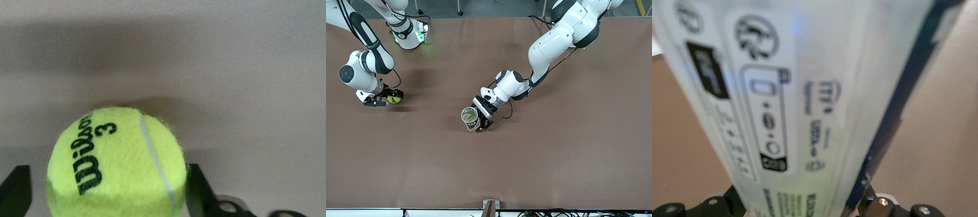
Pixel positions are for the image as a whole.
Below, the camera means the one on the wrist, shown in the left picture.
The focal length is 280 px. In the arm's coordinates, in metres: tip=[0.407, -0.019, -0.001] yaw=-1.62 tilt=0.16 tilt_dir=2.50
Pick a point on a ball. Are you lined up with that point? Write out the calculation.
Ball: pixel (118, 166)
Spot straight below the gripper: (109, 165)
Error right in the image: about 0.012 m
Error up in the image: about 0.035 m
Image right, in the arm's axes = (cos(yaw), sin(yaw)) = (cos(-1.62), sin(-1.62)) = (-0.049, -0.999)
Image up, in the arm's axes = (-sin(yaw), cos(yaw)) = (0.999, -0.049)
Move = error right * image right + error up * image up = 0.012 * (-0.049, -0.999) + 0.035 * (0.999, -0.049) = (0.034, -0.014) m
Goal = tip + move = (0.407, -0.019) + (0.034, -0.014) = (0.441, -0.033) m
Length of the move = sqrt(0.034^2 + (-0.014)^2) = 0.037 m
Lined up (within 0.02 m)? 0.037 >= 0.02, so no
